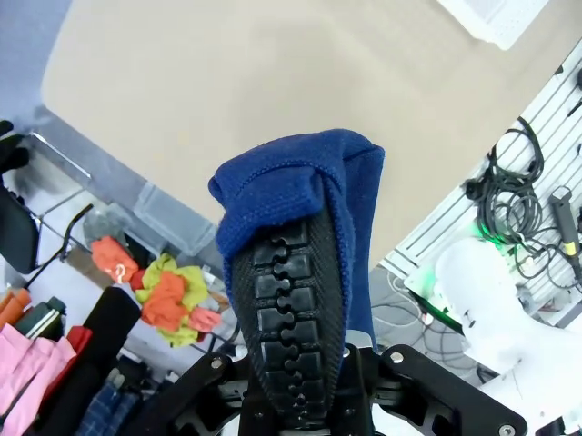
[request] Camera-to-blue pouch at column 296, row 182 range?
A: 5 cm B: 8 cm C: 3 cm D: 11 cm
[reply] B
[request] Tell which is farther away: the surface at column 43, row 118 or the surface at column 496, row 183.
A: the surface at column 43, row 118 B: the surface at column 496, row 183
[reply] A
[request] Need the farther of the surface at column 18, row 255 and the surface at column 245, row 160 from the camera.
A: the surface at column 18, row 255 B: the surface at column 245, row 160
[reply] A
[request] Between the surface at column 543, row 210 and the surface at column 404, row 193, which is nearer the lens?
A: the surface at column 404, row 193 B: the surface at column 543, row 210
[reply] A
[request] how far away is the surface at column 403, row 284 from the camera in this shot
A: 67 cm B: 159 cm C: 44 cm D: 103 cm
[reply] A
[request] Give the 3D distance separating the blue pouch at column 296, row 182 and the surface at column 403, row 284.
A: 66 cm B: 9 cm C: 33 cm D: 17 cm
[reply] A
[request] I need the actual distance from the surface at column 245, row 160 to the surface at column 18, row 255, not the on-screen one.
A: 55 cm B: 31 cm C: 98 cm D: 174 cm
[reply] D
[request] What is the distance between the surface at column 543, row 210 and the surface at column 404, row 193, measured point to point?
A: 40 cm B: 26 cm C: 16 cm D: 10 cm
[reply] A
